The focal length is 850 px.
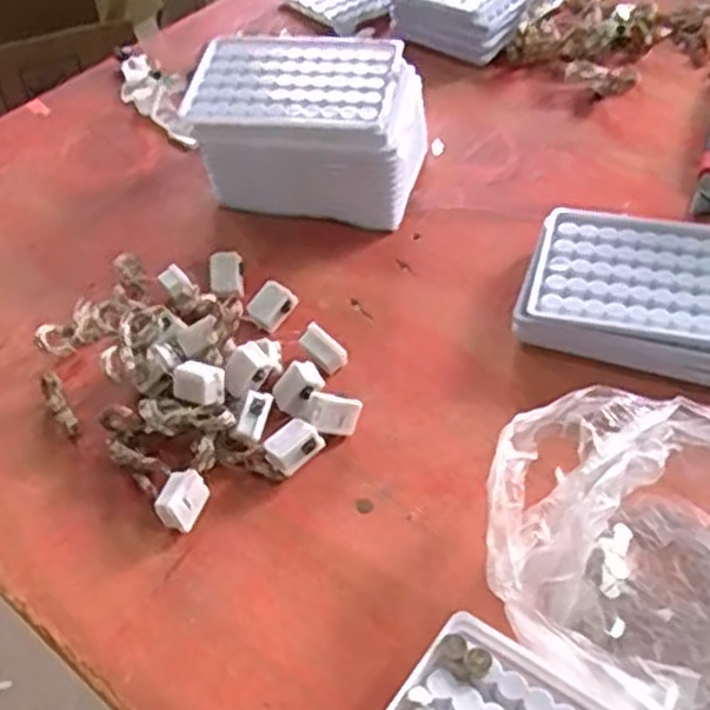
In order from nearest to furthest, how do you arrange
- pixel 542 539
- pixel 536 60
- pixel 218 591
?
pixel 542 539 → pixel 218 591 → pixel 536 60

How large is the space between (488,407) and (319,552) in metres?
0.127

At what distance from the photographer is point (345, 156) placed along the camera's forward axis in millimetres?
537

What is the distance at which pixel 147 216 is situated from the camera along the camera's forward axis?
589 mm

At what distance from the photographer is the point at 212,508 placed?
42.5cm

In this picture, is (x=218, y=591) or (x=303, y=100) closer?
(x=218, y=591)

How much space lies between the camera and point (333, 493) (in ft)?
1.416

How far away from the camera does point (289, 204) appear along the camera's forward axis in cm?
57.2

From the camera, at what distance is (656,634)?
37.1 cm

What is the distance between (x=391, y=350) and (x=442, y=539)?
0.422 ft

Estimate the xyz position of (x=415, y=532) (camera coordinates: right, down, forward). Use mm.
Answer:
(30, 88, 413)

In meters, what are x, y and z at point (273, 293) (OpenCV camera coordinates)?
(-0.048, -0.036, 0.507)

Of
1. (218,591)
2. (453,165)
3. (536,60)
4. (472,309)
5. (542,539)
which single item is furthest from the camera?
(536,60)

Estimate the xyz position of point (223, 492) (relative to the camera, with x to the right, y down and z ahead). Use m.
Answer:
(-0.067, 0.071, 0.431)

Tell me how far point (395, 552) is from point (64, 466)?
0.180 meters

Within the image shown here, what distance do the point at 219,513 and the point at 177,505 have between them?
2.5 cm

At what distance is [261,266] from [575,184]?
224 mm

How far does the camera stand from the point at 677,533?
408 mm

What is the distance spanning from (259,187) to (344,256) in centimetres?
7.4

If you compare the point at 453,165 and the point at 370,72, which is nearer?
the point at 370,72

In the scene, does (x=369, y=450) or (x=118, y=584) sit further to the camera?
(x=369, y=450)

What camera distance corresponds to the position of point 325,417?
44.1 centimetres

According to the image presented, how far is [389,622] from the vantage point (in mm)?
381
